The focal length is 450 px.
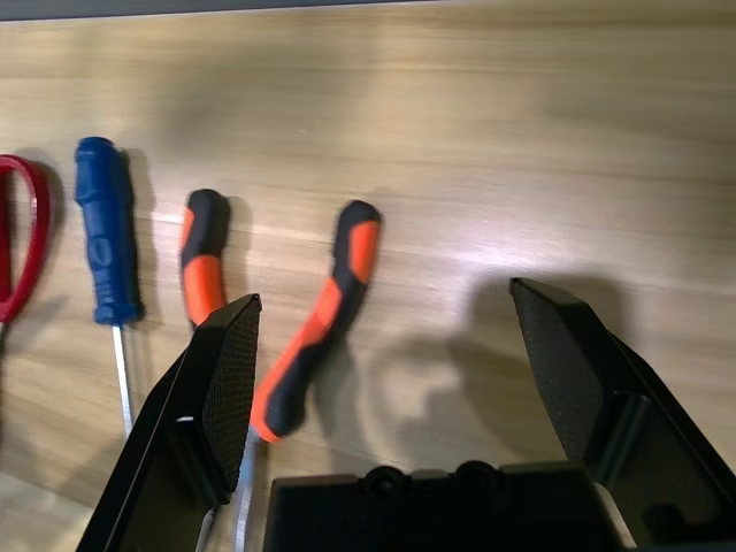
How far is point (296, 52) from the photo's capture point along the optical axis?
0.667ft

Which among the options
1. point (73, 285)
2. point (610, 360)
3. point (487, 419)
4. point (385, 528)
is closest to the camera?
point (385, 528)

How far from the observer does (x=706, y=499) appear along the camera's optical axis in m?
0.064

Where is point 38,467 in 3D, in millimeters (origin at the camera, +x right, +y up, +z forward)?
(-168, -100, 232)

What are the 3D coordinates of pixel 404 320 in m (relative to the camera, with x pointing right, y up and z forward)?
(0.017, -0.018, 0.184)

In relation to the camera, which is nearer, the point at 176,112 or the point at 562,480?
the point at 562,480

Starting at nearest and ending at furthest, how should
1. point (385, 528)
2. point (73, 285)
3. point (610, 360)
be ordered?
point (385, 528) → point (610, 360) → point (73, 285)

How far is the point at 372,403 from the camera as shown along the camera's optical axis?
0.609ft

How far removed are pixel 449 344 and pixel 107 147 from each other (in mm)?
186

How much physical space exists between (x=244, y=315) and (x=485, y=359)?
0.318 ft

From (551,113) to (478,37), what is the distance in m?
0.043

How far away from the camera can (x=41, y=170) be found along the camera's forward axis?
0.244 metres

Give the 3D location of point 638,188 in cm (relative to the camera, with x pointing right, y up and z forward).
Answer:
(10.0, 3.2, 16.3)

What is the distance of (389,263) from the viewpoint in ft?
0.613

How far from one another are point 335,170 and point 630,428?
0.483 ft

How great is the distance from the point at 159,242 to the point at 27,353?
10.3cm

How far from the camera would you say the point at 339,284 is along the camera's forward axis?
0.573ft

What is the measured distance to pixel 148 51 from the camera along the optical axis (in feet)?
0.743

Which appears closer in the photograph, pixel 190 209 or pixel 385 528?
pixel 385 528

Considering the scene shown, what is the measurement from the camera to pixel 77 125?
0.237 meters

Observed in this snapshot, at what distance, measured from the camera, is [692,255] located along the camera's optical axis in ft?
0.513

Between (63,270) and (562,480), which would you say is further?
(63,270)

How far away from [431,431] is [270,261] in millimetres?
98
